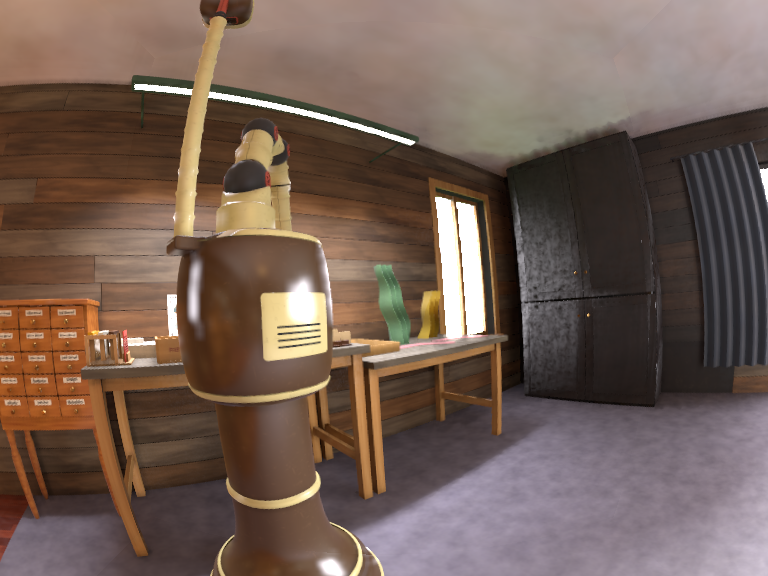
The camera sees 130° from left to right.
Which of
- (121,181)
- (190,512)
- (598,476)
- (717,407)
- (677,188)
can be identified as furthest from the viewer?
(677,188)

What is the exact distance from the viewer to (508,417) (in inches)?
94.81

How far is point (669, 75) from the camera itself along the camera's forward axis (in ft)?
4.446

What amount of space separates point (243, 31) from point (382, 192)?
148.4 cm

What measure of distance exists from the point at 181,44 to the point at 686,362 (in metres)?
4.122

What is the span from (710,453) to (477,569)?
1453mm

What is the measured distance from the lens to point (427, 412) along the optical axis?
2.525m

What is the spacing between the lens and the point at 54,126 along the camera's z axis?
107.7 centimetres

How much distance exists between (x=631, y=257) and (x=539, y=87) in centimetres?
142.8

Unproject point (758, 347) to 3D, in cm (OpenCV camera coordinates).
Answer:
(290.2, 46.1, 143.5)

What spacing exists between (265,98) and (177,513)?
2049 mm

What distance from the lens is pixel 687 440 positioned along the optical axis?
4.230 feet

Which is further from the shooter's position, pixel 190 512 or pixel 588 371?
pixel 588 371

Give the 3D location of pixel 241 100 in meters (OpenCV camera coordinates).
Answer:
(-0.701, -0.922, 1.394)

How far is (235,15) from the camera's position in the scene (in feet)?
2.352

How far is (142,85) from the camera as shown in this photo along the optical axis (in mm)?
1069

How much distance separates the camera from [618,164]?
2.134m

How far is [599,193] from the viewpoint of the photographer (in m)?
2.298

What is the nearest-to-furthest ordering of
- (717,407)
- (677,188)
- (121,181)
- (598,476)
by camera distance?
(598,476) → (121,181) → (717,407) → (677,188)

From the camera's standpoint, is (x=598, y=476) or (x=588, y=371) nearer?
(x=598, y=476)

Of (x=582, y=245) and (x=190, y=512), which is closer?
(x=190, y=512)

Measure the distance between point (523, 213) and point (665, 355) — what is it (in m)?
1.852

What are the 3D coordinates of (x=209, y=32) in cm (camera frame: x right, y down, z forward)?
(-46.9, -68.7, 64.6)
